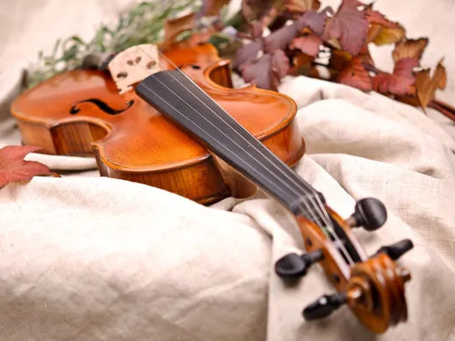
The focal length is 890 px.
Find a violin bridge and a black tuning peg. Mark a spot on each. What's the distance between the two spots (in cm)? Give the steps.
Violin bridge: at (134, 65), depth ≈ 81.1 cm
Black tuning peg: at (297, 264), depth ≈ 54.8 cm
Offset in the image plane ≈ 19.4 cm
Depth offset = 81.1 − 54.8 = 26.3 cm
Straight-line distance = √(offset in the image plane² + depth offset²) = √(19.4² + 26.3²) = 32.7 cm
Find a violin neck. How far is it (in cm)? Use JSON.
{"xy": [224, 136], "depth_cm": 64.0}
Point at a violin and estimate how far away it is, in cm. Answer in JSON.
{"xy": [213, 158], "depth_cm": 63.8}
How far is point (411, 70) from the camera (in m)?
0.819
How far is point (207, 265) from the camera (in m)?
0.593
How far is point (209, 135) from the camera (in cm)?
64.5
